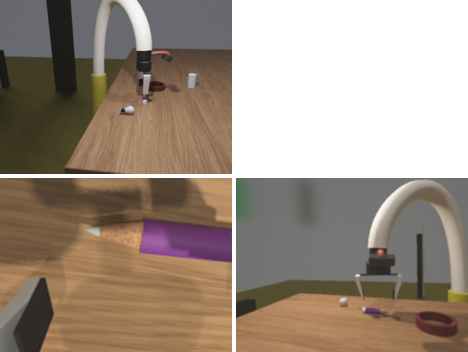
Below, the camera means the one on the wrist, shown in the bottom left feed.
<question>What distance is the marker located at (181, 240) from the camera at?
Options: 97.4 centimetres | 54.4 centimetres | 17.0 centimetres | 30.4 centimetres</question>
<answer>17.0 centimetres</answer>
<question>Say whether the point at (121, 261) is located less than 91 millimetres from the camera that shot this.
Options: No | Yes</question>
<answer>No</answer>
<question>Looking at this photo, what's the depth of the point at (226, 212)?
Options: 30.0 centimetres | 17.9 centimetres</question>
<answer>17.9 centimetres</answer>
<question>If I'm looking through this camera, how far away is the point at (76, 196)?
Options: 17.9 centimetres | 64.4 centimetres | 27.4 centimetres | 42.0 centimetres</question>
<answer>17.9 centimetres</answer>
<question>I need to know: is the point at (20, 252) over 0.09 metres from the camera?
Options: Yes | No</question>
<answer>Yes</answer>
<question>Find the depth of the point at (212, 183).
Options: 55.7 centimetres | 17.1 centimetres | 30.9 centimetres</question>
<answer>17.1 centimetres</answer>
